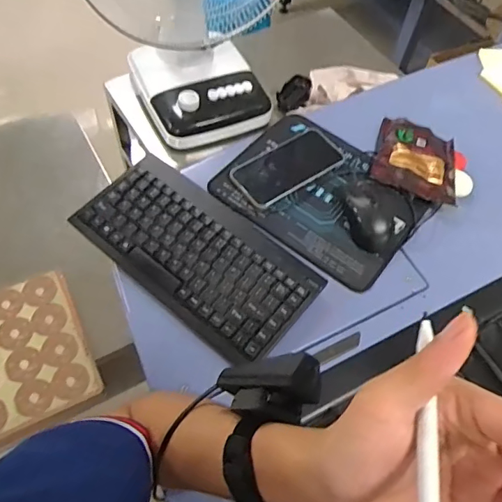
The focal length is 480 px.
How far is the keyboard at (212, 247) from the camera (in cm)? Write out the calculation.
Edge pixels: (114, 181), (287, 328)
Real size across the line of sight ~ 27.7 cm
Apparent size = sqrt((287 - 114)**2 + (328 - 181)**2) = 227 px
Depth = focal length * real size / apparent size = 480 * 27.7 / 227 = 58.6 cm
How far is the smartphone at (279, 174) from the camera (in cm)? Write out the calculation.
Edge pixels: (241, 193), (330, 141)
Real size across the line of sight ~ 14.6 cm
Apparent size = sqrt((330 - 241)**2 + (193 - 141)**2) = 103 px
Depth = focal length * real size / apparent size = 480 * 14.6 / 103 = 68.0 cm
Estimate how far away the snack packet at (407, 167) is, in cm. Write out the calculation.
Edge pixels: (375, 144), (454, 175)
Real size across the line of sight ~ 12.7 cm
Apparent size = sqrt((454 - 375)**2 + (175 - 144)**2) = 85 px
Depth = focal length * real size / apparent size = 480 * 12.7 / 85 = 71.7 cm
